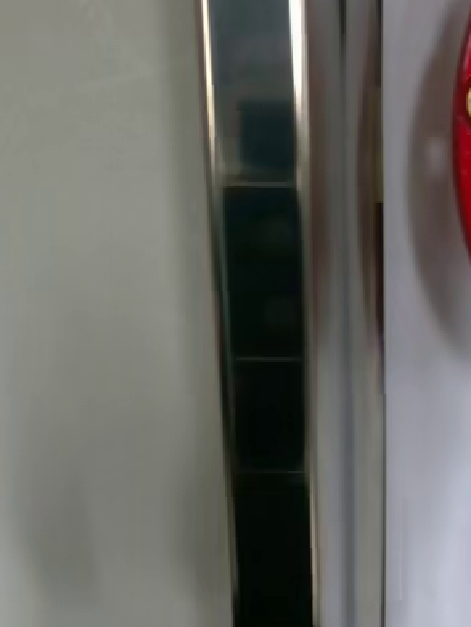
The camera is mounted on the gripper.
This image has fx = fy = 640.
- How far does the camera sit from point (196, 446) (cm)?
= 10.9
- How far does the camera sit from point (13, 69) (cm)?
= 10.4
- How far does the camera sit from point (315, 608) (cm)?
= 7.9
- How far does the camera sit from point (5, 413) (cm)?
= 11.2
- How far does the camera sit from point (299, 594) (cm)?
= 7.9
- How far does the camera sit from point (253, 131) (cm)?
= 7.2
